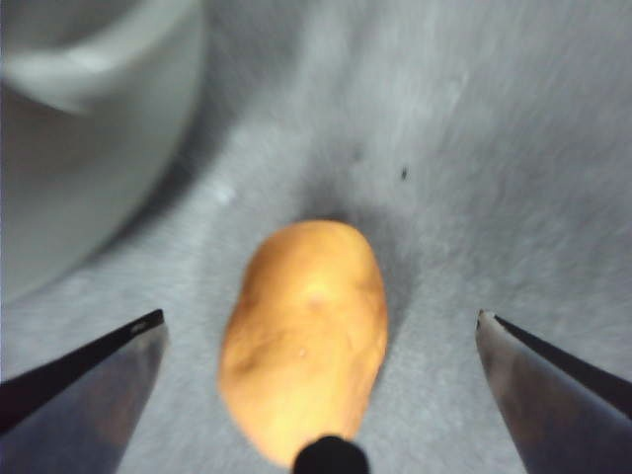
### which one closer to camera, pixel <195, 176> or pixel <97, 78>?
Pixel <97, 78> is nearer the lens.

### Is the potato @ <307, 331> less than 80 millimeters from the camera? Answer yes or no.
No

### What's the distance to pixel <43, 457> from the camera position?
It's 80 millimeters away.

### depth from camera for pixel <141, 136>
Somewhere near 165 millimeters.

